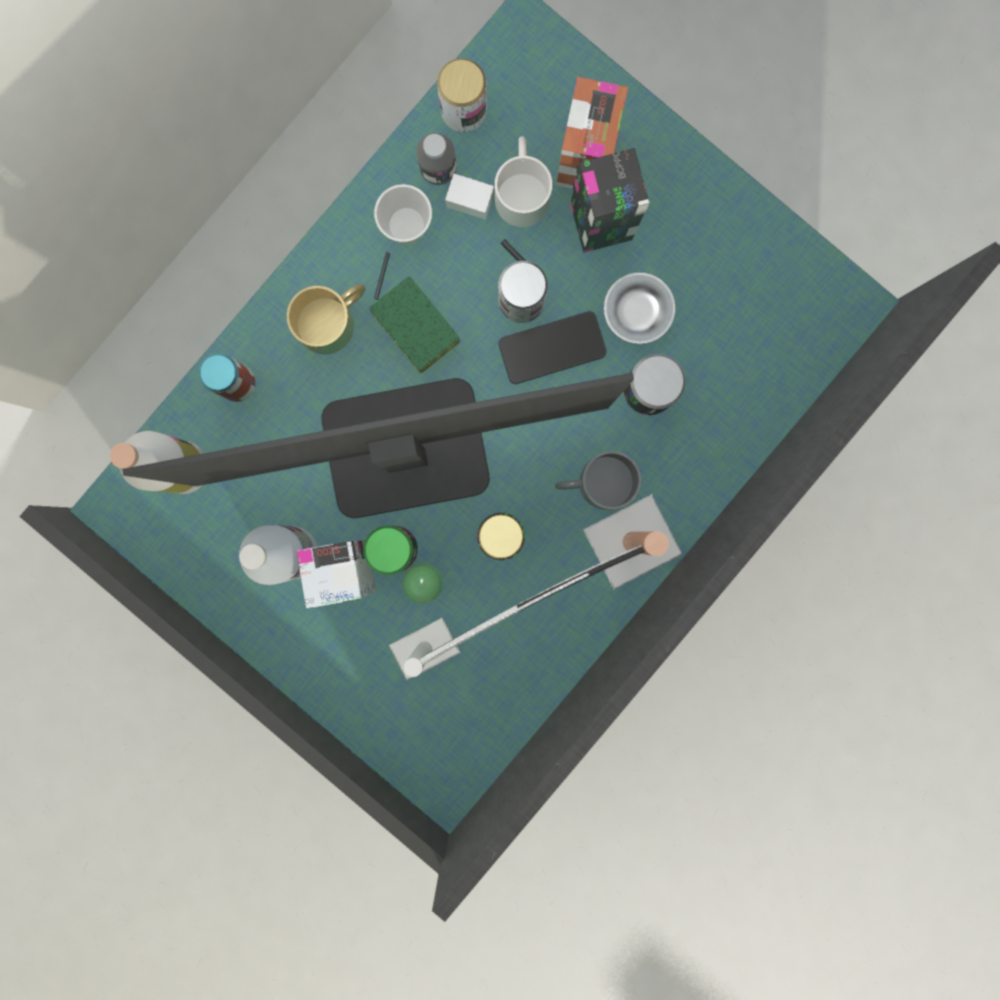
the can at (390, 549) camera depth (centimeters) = 177
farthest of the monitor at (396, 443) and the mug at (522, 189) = mug
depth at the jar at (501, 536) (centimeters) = 174
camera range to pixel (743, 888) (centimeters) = 249
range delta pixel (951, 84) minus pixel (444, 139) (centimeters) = 71
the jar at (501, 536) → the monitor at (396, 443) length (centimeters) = 21
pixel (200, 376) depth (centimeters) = 177
